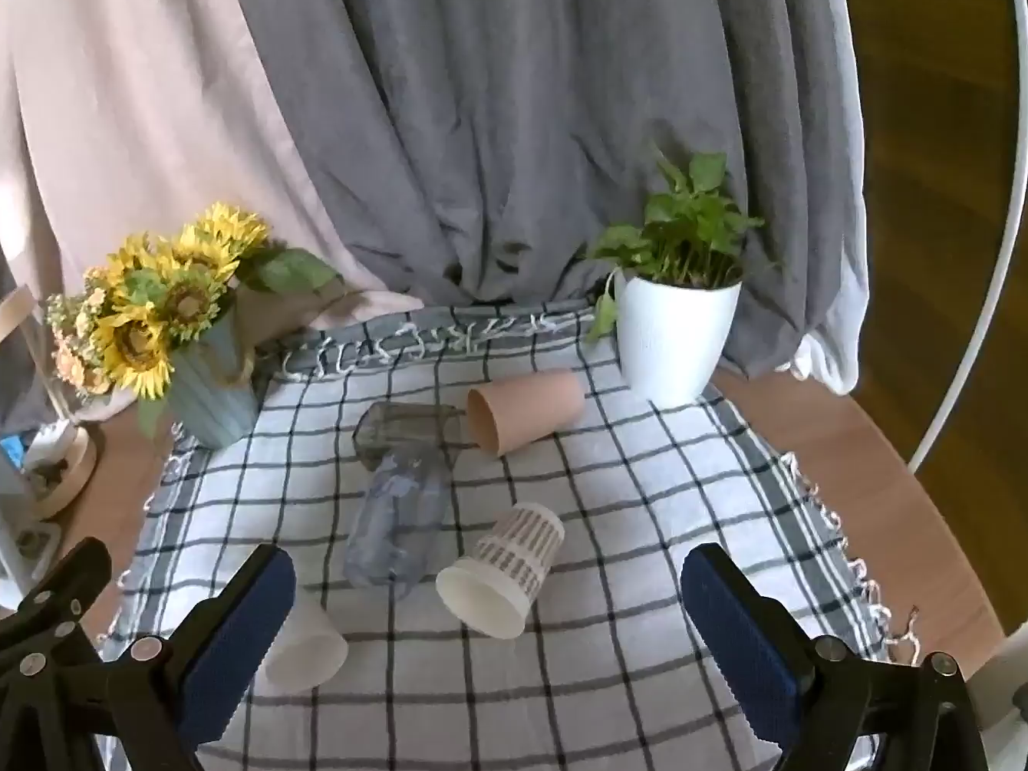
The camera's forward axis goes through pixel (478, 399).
### How is the white potted plant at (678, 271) positioned relative to the camera? Give its x, y, z in mm, where the axes are x right, y down, z forward.
(206, -152, 464)

